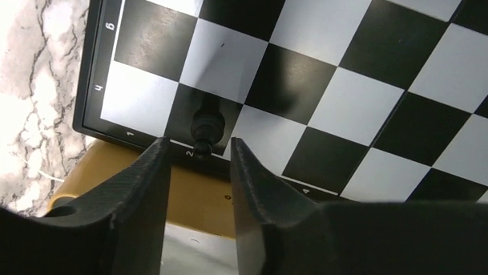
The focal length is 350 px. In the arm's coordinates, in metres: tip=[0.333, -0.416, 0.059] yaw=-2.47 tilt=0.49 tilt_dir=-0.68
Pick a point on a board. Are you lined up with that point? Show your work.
Board: at (352, 18)
Spot straight below the gripper: (205, 128)
Offset right in the image ~ 0.060 m
Offset up in the image ~ 0.052 m
Image right, in the arm's axes = (cos(yaw), sin(yaw)) = (cos(-2.47), sin(-2.47)) = (-0.783, -0.622)
Image up, in the arm's axes = (-sin(yaw), cos(yaw)) = (0.622, -0.783)
Move = offset right * image right + offset up * image up = 0.060 * (-0.783, -0.622) + 0.052 * (0.622, -0.783) = (-0.015, -0.078) m
New position = tip + move = (0.333, -0.416) + (-0.015, -0.078) = (0.318, -0.494) m
Distance to move = sqrt((-0.015)**2 + (-0.078)**2) = 0.079 m
Lined up (within 0.02 m)? 0.079 >= 0.02, so no
